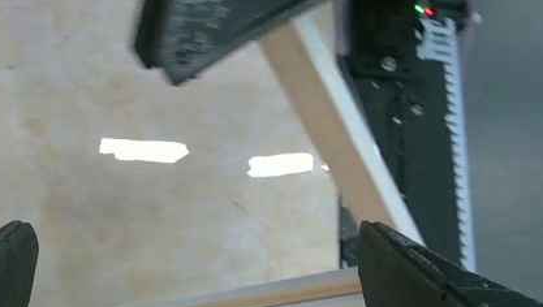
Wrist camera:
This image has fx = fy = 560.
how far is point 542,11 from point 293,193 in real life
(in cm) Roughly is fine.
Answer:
Approx. 36 centimeters
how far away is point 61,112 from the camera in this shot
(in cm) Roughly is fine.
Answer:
Approx. 47 centimeters
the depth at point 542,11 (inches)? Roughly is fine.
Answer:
Approx. 26 inches
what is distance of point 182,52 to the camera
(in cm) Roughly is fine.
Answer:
Approx. 17 centimeters
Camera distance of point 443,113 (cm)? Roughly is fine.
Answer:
Approx. 58 centimeters
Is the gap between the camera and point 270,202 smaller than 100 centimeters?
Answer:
Yes
